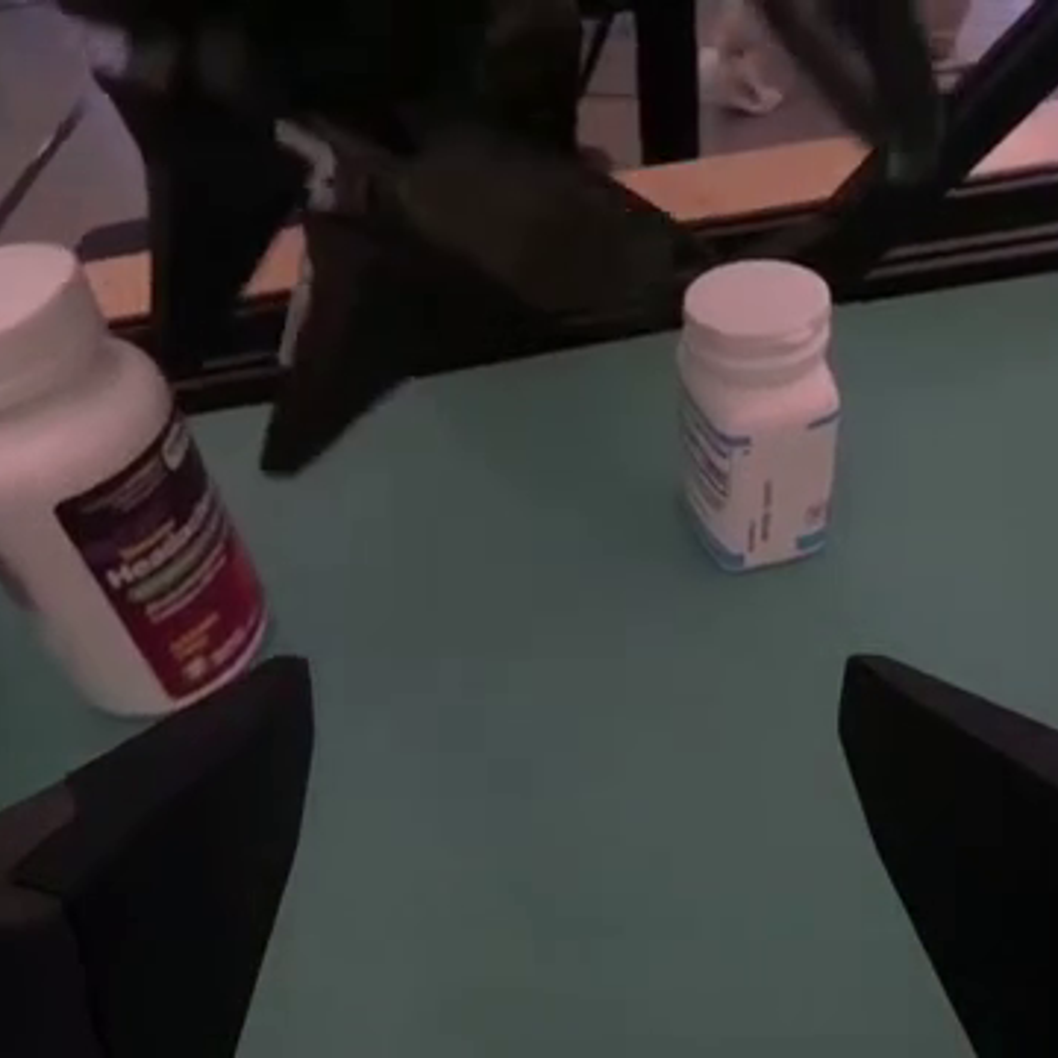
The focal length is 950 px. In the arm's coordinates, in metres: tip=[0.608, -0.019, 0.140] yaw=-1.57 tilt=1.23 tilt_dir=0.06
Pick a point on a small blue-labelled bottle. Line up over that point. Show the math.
Small blue-labelled bottle: at (756, 412)
Spot straight below the gripper: below the image
Gap right in the image ≈ 0.051 m
Gap up in the image ≈ 0.143 m
Image right, in the arm's axes = (cos(yaw), sin(yaw)) = (cos(-1.57), sin(-1.57)) = (0.001, -1.000)
Image up, in the arm's axes = (-sin(yaw), cos(yaw)) = (1.000, 0.001)
Move = gap right * image right + gap up * image up = 0.051 * (0.001, -1.000) + 0.143 * (1.000, 0.001) = (0.143, -0.051) m
Target = tip + move = (0.608, -0.019) + (0.143, -0.051) = (0.751, -0.070) m
Length of the move = sqrt(0.143^2 + (-0.051)^2) = 0.152 m
Lined up to begin with (within 0.02 m)? 0.152 >= 0.02, so no
